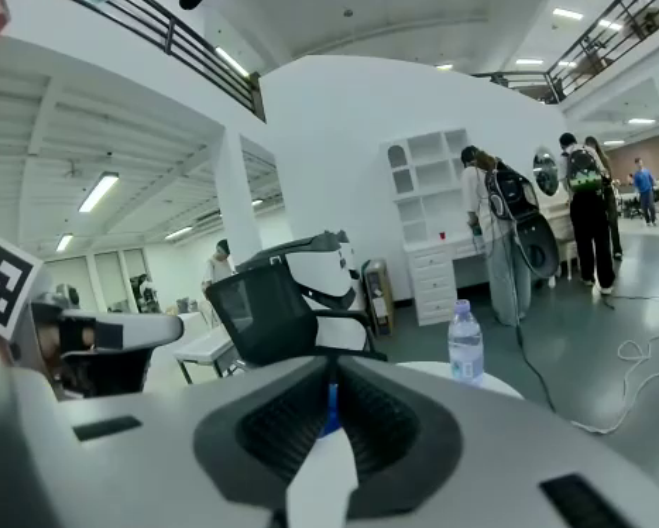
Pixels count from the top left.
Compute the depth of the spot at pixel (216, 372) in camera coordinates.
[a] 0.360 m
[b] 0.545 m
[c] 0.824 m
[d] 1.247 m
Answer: [d] 1.247 m
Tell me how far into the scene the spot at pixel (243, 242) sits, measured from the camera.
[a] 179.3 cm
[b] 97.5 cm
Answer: [a] 179.3 cm
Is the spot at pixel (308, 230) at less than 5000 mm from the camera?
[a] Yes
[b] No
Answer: [a] Yes
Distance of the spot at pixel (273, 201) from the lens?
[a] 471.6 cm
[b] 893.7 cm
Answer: [a] 471.6 cm
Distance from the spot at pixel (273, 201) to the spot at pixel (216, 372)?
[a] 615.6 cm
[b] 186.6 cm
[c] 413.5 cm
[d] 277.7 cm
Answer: [c] 413.5 cm
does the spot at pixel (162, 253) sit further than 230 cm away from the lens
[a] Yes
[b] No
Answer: [a] Yes
